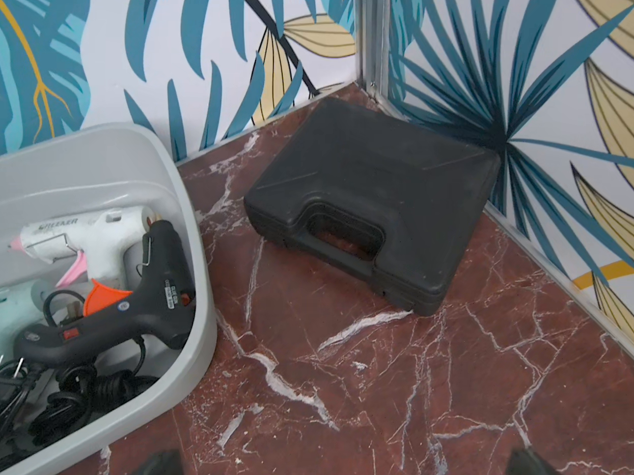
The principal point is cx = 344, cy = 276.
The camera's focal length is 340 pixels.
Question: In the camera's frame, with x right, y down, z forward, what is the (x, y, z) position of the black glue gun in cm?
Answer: [-18.0, 3.4, 33.8]

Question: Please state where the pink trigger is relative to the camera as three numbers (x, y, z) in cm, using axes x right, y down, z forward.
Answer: [-29.6, -0.5, 38.9]

